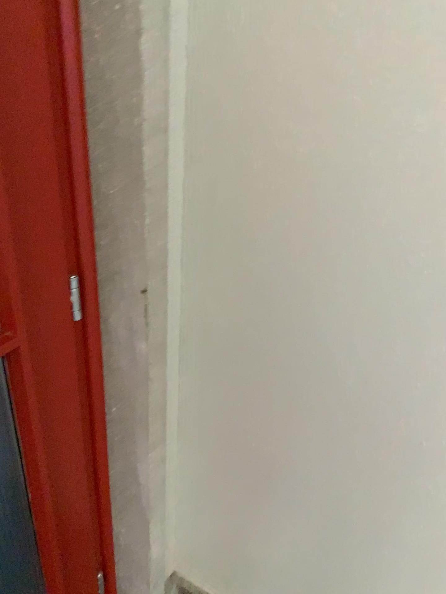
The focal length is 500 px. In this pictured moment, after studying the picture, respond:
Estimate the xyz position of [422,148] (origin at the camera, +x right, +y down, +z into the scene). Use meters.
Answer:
(0.29, -0.21, 0.72)

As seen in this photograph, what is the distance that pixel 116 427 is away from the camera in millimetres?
1103

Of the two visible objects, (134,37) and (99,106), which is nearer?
(134,37)

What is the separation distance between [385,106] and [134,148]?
15.3 inches

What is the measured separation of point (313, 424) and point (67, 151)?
71 centimetres

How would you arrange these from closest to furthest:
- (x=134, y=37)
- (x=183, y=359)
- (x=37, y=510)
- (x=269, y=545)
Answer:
(x=134, y=37), (x=37, y=510), (x=183, y=359), (x=269, y=545)

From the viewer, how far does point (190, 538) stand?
4.66 ft

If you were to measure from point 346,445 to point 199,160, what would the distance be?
2.09 ft

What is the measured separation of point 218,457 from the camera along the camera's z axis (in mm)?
1222

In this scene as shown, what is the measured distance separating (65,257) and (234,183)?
329 mm

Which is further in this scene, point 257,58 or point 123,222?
point 123,222

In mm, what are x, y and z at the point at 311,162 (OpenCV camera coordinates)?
(147, -211, 817)

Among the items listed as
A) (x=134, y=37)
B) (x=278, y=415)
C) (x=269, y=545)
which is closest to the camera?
(x=134, y=37)

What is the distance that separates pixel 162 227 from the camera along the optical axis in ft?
3.01

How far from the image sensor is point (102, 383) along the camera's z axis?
41.4 inches

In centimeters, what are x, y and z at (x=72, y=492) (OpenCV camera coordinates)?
(-32, 44, 107)

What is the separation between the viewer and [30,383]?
0.83 m

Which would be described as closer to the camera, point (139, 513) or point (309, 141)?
point (309, 141)

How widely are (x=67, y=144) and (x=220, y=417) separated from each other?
0.70m

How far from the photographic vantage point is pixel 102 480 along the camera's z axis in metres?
1.19

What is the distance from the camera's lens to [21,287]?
2.48 feet

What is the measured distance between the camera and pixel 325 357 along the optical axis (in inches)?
37.4

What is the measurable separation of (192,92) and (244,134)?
12cm
